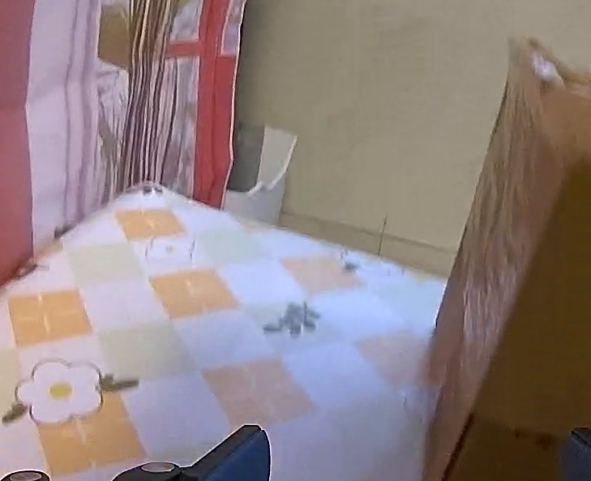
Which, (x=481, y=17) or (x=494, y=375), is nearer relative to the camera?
(x=494, y=375)

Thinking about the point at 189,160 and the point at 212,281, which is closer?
the point at 212,281

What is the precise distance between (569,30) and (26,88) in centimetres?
118.3

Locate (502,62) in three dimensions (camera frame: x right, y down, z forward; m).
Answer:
(0.449, -0.411, 1.282)

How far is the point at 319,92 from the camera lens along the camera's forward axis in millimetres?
1396

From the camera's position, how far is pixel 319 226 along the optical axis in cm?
155.2

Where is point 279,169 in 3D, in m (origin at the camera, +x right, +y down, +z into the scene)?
(-0.032, -0.130, 1.119)

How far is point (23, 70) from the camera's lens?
411mm

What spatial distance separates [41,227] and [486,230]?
37.8cm

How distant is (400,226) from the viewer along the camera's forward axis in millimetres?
1514

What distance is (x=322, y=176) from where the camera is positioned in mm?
1488

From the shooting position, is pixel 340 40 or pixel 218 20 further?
pixel 340 40

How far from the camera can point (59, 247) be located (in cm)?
47.0

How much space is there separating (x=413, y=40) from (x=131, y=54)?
0.905 meters

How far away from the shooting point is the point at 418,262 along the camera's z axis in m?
1.549

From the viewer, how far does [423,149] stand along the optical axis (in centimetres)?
141.1

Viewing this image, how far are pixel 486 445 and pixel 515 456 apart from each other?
1.4cm
